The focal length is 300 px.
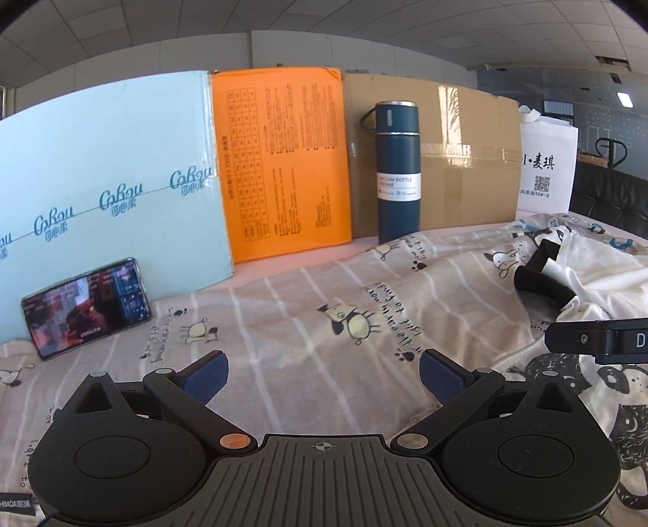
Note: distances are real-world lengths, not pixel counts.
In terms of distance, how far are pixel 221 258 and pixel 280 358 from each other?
20.1cm

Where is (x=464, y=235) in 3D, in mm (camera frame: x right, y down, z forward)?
(241, -75, 482)

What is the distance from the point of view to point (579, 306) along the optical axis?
20.8 centimetres

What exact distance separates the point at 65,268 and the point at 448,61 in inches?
242.94

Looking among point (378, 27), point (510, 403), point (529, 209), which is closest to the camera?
point (510, 403)

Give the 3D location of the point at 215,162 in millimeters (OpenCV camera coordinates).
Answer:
(-132, -140, 328)

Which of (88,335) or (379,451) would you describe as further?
(88,335)

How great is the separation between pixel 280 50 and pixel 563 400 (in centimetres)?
437.0

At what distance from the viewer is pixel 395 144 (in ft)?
1.237

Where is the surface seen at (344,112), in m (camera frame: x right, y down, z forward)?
(0.030, -0.251, 0.409)

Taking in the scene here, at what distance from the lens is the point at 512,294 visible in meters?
0.281

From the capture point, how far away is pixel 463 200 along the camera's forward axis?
530 mm

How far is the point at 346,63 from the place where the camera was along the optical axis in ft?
11.689

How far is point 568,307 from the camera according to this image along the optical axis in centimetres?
21.3

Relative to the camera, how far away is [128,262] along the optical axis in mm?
286

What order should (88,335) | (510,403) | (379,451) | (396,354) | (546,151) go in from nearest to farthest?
(379,451)
(510,403)
(396,354)
(88,335)
(546,151)

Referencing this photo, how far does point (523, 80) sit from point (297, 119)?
6.165m

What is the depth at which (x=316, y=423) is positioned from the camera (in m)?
0.170

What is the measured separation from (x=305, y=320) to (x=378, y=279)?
4.94 inches

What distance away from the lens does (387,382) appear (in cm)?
19.5

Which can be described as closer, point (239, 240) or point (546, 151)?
point (239, 240)

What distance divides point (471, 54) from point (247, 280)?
559.5cm

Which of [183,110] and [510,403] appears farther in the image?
[183,110]
